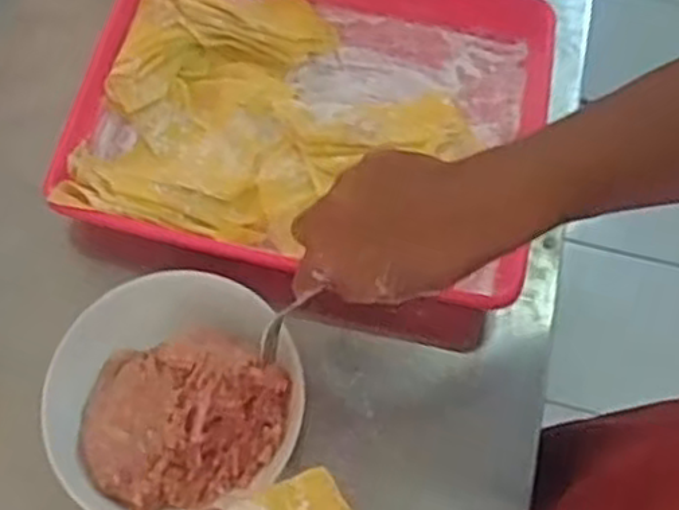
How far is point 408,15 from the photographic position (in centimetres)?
76.7

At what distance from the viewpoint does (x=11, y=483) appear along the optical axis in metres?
0.626

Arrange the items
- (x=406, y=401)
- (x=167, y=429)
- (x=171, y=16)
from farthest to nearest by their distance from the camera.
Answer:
(x=171, y=16)
(x=406, y=401)
(x=167, y=429)

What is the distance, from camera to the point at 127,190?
67.0 centimetres

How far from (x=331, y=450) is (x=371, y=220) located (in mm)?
227

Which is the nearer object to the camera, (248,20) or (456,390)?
(456,390)

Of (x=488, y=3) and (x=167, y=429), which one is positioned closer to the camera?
(x=167, y=429)

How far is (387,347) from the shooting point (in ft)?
2.211

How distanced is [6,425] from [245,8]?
378mm

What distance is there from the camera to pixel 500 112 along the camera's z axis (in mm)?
739

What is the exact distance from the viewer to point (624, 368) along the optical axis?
1634 millimetres

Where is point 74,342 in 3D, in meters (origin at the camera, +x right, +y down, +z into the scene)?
(-0.185, 0.060, 0.625)

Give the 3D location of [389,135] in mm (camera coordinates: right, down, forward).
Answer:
(39, -97, 715)

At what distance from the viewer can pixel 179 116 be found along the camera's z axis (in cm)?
72.4

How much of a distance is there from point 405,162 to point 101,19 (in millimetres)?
409

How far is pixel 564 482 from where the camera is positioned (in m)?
0.644

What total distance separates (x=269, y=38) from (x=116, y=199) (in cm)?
19.5

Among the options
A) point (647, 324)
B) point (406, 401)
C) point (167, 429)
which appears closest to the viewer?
point (167, 429)

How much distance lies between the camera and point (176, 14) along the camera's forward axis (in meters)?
0.732

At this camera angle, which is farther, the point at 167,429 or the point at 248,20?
the point at 248,20

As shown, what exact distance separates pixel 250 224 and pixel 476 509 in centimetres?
25.8

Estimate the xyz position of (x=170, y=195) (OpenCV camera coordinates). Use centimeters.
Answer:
(-13.1, -4.6, 67.8)

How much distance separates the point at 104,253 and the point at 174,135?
11.1 centimetres
